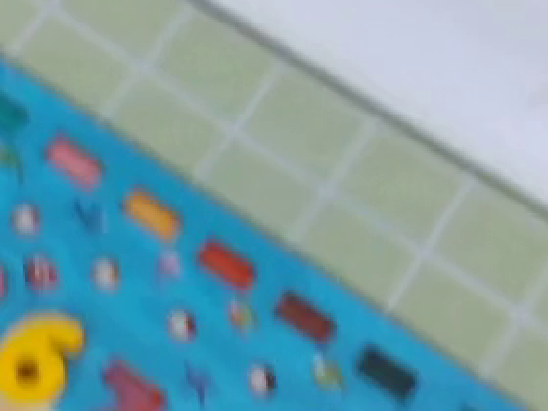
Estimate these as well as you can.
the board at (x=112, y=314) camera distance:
0.470m.
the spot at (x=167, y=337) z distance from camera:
0.476m.
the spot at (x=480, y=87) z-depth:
0.509m.
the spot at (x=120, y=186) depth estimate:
0.492m.
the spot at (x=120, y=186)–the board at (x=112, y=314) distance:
0.056m.
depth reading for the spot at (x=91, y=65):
0.520m.
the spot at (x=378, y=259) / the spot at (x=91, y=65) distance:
0.152m.
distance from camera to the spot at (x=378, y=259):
0.525m.
